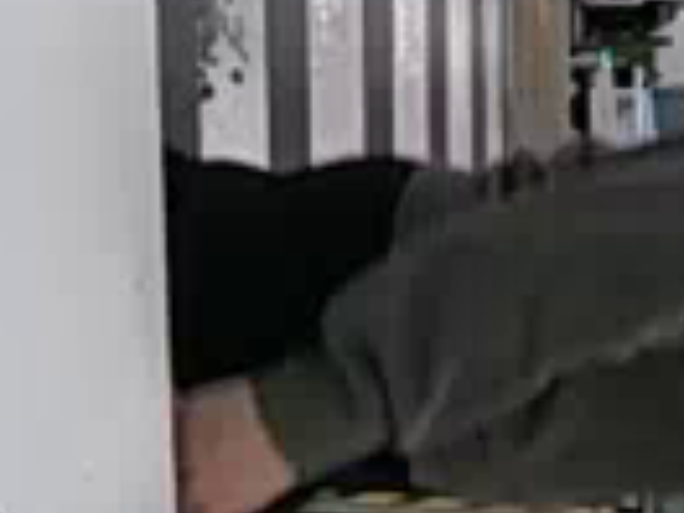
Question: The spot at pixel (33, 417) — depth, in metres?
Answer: 0.515 m.

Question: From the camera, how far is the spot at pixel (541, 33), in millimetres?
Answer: 7253 mm.

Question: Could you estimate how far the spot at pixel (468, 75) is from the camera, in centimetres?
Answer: 531.0 cm.

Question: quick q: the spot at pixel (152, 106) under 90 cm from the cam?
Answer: Yes.

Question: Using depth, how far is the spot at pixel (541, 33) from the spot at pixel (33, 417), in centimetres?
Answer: 706.0 cm.

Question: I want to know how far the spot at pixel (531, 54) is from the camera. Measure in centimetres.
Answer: 703.9 cm.

